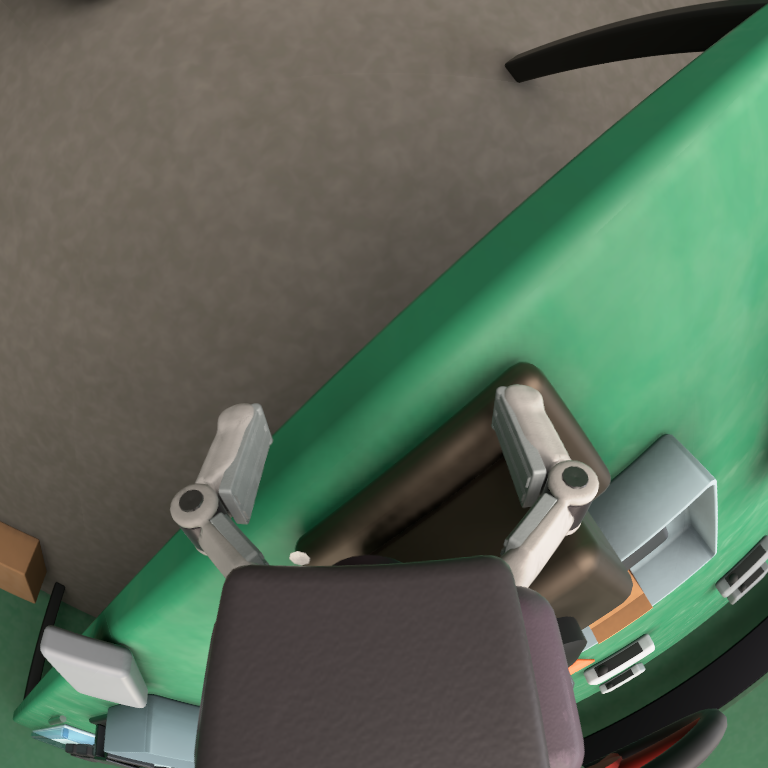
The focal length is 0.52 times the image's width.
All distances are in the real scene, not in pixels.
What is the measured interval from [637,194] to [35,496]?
5.751 ft

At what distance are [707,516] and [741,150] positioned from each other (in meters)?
0.226

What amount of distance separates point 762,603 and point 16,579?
3.520m

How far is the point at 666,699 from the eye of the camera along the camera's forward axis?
3.416 feet

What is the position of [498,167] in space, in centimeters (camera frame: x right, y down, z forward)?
(27.0, -51.0, 81.2)

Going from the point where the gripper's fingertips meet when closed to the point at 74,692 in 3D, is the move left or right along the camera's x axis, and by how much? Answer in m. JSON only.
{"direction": "left", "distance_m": 0.421}

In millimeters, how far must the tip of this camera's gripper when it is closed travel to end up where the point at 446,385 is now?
34

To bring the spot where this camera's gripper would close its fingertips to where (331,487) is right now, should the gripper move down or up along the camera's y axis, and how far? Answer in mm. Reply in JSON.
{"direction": "down", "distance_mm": 33}

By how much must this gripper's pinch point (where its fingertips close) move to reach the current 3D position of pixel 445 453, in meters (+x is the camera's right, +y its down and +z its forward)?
(0.023, 0.016, 0.017)

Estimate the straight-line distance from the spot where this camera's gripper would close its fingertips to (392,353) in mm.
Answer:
43

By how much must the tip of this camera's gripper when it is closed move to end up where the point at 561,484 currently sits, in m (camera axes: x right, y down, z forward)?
(0.042, 0.014, -0.037)

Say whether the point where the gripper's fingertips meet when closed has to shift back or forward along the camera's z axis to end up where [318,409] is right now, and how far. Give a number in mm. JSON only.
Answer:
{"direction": "forward", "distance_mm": 55}

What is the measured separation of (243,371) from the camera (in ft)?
3.180

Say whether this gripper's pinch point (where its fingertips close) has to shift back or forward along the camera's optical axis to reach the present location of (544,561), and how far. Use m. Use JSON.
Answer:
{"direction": "back", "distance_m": 0.046}

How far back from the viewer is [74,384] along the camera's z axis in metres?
0.878

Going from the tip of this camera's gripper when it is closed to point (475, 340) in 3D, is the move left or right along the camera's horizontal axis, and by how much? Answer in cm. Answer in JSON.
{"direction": "right", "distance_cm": 3.4}

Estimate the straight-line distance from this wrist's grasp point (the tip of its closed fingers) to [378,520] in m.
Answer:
0.051

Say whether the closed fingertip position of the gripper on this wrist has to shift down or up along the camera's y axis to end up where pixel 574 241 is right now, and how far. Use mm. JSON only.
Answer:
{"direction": "up", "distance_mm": 60}

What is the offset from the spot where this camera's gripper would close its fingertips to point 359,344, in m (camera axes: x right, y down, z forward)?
(-0.060, -0.108, 0.873)

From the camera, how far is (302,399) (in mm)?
1045
